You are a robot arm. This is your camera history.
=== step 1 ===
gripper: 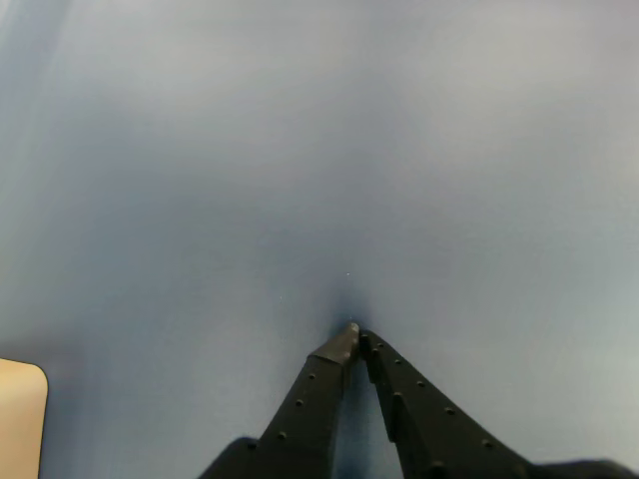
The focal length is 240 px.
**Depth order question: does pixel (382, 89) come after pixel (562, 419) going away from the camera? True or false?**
true

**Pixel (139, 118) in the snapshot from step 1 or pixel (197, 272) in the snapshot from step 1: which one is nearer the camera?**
Pixel (197, 272) in the snapshot from step 1 is closest.

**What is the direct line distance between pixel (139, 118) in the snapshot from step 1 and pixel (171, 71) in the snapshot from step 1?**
Estimated: 3.9 cm.

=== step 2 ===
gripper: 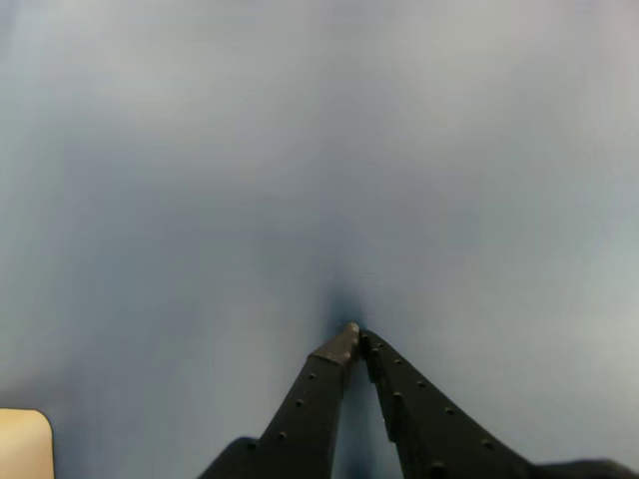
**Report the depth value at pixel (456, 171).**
The camera is 11.8 cm from pixel (456, 171).

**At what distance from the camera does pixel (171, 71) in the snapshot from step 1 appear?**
Its depth is about 15.9 cm.

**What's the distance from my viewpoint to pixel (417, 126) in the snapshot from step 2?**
It's roughly 12.2 cm from the lens.

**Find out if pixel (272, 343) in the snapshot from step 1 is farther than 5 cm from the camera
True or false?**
true

